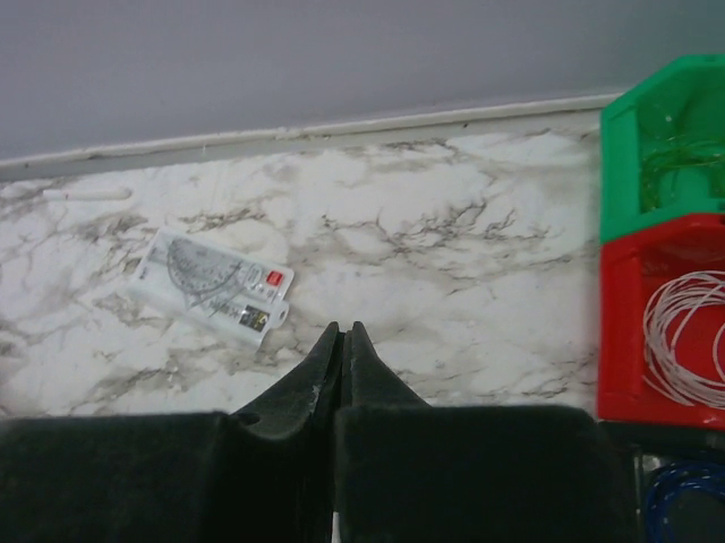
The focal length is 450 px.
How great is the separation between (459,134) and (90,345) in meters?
0.42

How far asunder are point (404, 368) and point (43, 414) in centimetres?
35.1

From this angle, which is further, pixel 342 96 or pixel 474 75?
pixel 342 96

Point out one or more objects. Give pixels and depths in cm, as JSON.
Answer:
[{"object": "white coil", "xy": [691, 339], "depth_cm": 29.4}, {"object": "spool", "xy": [668, 339], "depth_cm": 29.3}]

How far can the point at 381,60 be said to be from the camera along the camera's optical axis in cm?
39.5

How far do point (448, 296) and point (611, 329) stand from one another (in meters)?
0.12

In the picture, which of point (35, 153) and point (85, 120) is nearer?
point (85, 120)

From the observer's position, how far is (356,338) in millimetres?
124

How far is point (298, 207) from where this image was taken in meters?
0.43

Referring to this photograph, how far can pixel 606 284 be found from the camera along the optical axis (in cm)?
30.0

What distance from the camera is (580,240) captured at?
1.150 ft

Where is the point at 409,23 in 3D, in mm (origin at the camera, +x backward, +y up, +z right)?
(-358, 204, 35)

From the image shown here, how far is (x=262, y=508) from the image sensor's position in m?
0.04

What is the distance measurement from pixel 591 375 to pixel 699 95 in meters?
0.21

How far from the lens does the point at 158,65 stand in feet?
1.38

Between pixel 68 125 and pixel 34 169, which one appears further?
pixel 34 169

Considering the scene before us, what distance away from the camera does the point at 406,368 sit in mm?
348

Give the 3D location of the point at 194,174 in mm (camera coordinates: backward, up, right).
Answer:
(-489, 111, -190)
